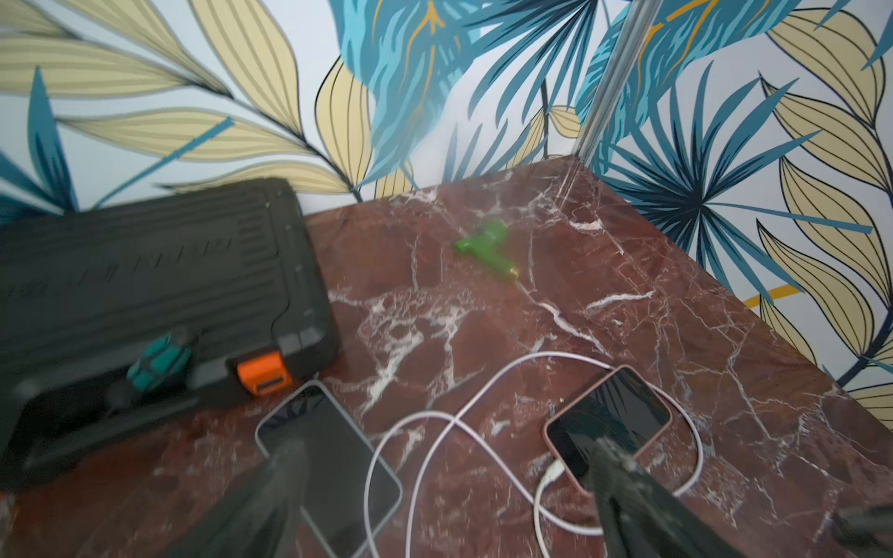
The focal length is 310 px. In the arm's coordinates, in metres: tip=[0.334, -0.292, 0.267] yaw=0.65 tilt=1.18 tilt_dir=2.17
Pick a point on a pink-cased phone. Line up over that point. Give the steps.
Pink-cased phone: pixel (621, 367)
Spot straight below the gripper: (410, 527)
Gap right in the image ≈ 0.255 m
Gap up in the image ≈ 0.153 m
Image right, in the arm's axes = (cos(yaw), sin(yaw)) = (cos(0.65), sin(0.65)) = (0.796, 0.605)
Image up, in the arm's axes = (-sin(yaw), cos(yaw)) = (-0.605, 0.796)
Move = gap right × image right + gap up × image up = 0.255 × (0.796, 0.605) + 0.153 × (-0.605, 0.796) = (0.110, 0.276) m
Target = tip + move = (0.334, -0.292) + (0.110, 0.276) = (0.444, -0.016) m
Length of the move = √(0.110² + 0.276²) = 0.297 m
Lined up already (within 0.02 m)? 0.297 ≥ 0.02, so no
